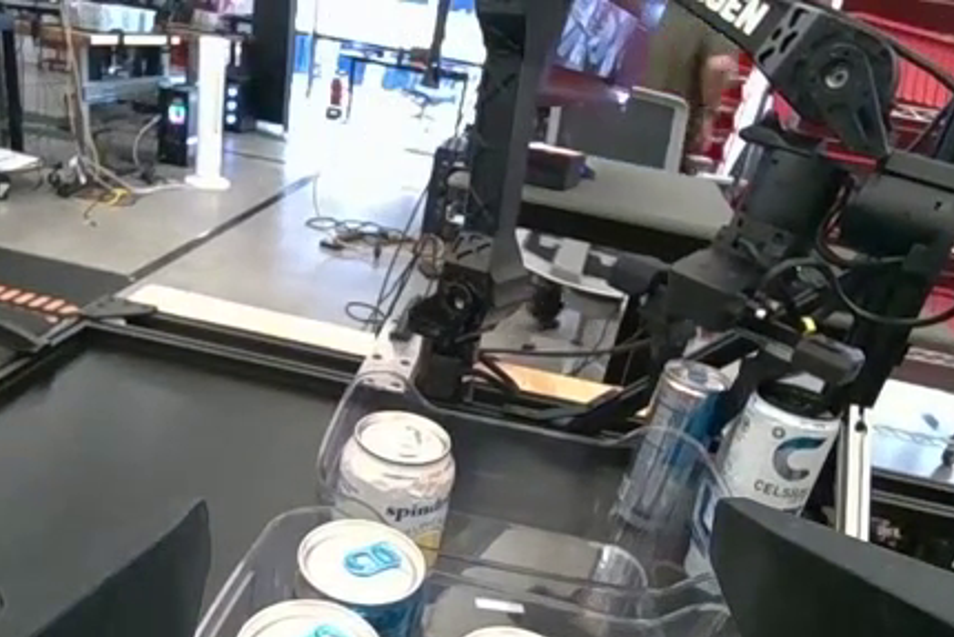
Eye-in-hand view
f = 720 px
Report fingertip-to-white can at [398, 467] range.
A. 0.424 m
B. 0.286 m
B.
